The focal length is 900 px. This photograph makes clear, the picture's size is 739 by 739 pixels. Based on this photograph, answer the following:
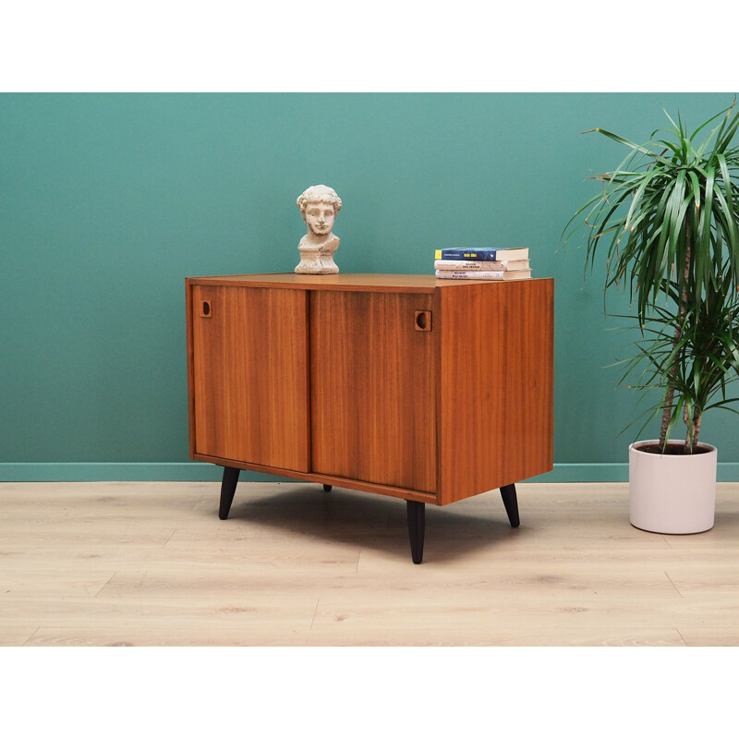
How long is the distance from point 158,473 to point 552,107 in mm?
2179

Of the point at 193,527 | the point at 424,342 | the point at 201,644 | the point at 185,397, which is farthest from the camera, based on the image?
the point at 185,397

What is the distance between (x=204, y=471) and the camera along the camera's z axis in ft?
12.4

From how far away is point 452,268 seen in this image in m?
2.96

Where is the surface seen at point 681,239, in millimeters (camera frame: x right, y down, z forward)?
(1016, -423, 2941)

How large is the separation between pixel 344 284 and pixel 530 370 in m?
0.68

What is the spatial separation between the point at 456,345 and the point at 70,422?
1.88 meters

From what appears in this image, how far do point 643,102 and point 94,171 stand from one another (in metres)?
2.21

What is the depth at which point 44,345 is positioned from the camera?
3.76m

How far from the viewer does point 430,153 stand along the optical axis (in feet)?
11.8

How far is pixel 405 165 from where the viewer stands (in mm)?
3605

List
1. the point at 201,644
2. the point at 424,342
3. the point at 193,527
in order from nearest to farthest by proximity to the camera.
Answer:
the point at 201,644, the point at 424,342, the point at 193,527

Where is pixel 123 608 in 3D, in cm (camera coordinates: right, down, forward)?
(-67, 65, 246)

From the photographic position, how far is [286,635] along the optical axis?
7.51ft

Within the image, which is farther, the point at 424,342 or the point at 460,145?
the point at 460,145

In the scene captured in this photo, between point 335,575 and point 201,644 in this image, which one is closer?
point 201,644

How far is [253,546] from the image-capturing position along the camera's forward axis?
299 cm

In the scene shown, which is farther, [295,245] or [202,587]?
[295,245]

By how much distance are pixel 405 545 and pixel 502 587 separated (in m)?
0.48

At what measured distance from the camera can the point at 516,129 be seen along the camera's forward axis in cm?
356

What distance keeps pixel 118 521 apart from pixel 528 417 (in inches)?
59.1

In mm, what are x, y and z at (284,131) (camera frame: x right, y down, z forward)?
(-339, -953, 3619)

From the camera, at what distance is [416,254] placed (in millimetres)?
3639
